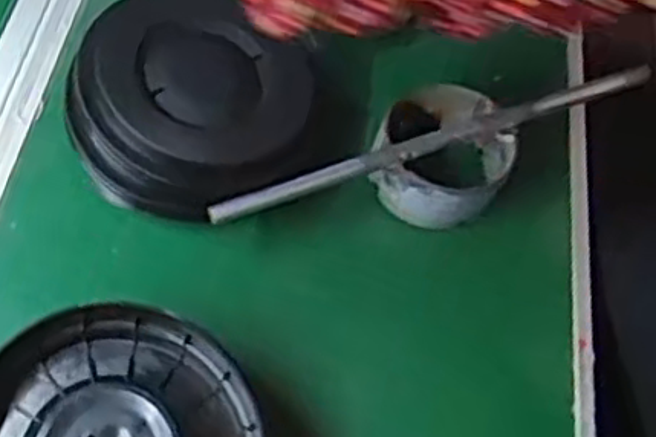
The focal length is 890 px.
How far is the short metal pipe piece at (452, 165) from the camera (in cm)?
53.4
